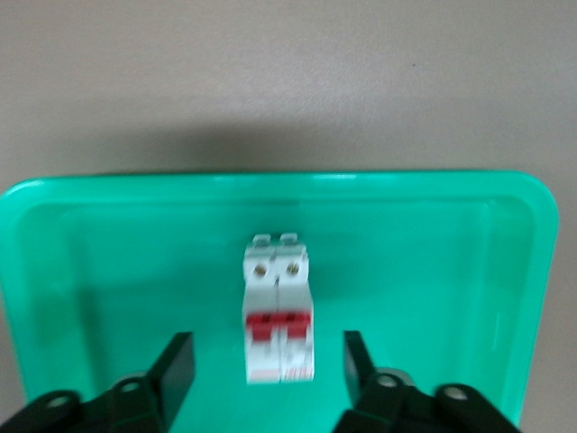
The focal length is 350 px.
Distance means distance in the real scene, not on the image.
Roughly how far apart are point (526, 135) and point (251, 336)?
0.209 metres

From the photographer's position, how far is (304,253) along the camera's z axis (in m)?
0.195

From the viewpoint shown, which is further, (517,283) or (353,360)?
(517,283)

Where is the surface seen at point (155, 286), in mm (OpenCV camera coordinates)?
(-92, 46, 236)

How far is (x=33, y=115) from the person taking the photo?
204 millimetres

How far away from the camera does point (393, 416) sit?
0.299 ft

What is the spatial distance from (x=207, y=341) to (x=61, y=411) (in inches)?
6.08

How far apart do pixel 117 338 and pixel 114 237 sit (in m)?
0.076

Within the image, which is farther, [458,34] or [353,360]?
[458,34]

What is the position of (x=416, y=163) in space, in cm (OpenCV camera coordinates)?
(8.0, -3.5, 22.2)

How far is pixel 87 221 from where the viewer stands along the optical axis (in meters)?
0.222

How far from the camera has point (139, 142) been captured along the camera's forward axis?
0.691 feet

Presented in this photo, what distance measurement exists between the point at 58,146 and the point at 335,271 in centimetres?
19.2

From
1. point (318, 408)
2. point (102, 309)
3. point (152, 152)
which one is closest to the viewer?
point (152, 152)

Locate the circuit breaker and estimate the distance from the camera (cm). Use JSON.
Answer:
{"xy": [279, 308], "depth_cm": 17.4}

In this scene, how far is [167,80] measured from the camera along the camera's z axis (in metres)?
0.202

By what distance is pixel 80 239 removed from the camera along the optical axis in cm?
22.5

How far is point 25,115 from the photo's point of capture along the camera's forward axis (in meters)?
0.203
